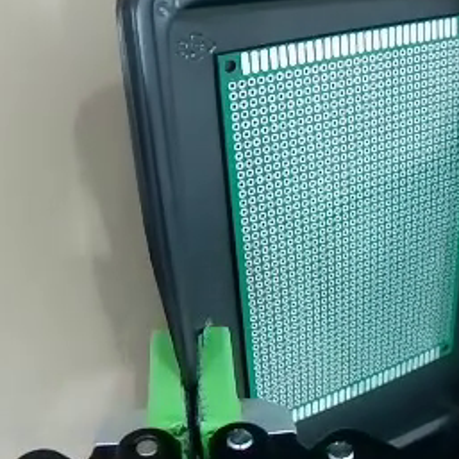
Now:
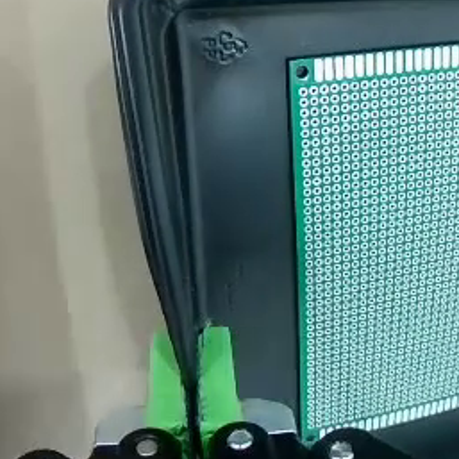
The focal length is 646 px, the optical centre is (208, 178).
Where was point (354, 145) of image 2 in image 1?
moved
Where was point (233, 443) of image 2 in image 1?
on the gripper
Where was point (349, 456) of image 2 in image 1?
on the gripper
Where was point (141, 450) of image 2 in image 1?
on the gripper
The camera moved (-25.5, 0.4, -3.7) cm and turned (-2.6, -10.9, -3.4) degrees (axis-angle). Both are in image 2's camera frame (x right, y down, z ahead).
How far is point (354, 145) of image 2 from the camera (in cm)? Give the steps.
Same point in image 1: it moved, so can't triangulate
Depth by eye ≈ 14.9 cm
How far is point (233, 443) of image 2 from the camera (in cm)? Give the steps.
Same point in image 1: it moves with the camera, so can't triangulate
Depth by eye ≈ 10.2 cm
